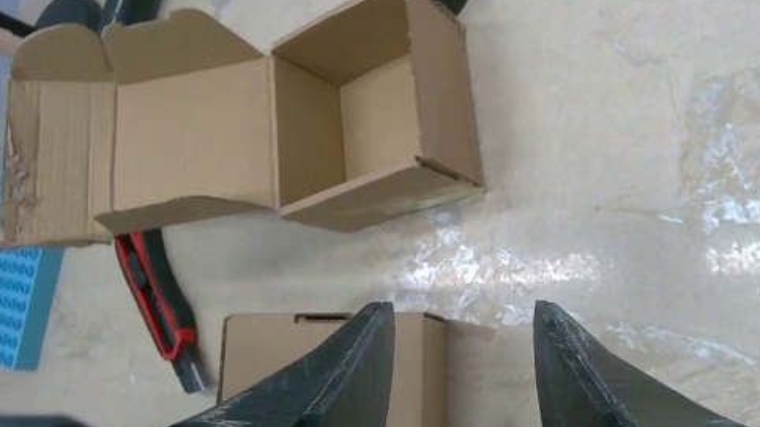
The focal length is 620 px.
<question>Should the TCP slide left or right to align with the box @ 155,123?</question>
<answer>left</answer>
<question>Depth estimate for the box @ 155,123, please. [centimeters]</question>
<answer>~37.7 centimetres</answer>
